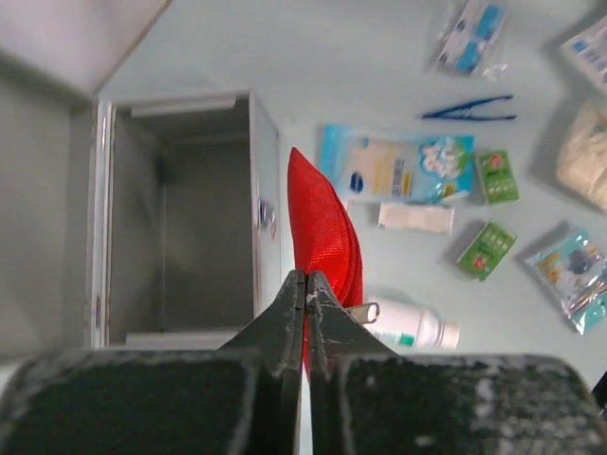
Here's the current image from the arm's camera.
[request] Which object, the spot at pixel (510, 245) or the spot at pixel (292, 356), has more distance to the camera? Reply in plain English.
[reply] When the spot at pixel (510, 245) and the spot at pixel (292, 356) are compared by camera distance, the farther is the spot at pixel (510, 245).
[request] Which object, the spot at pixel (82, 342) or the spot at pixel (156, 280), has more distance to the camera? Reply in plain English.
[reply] When the spot at pixel (82, 342) and the spot at pixel (156, 280) are compared by camera distance, the farther is the spot at pixel (156, 280).
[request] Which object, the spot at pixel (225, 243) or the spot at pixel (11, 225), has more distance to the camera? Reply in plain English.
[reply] When the spot at pixel (225, 243) and the spot at pixel (11, 225) are compared by camera distance, the farther is the spot at pixel (225, 243).
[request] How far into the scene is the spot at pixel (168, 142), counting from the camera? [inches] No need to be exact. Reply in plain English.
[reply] Looking through the camera, the spot at pixel (168, 142) is about 21 in away.
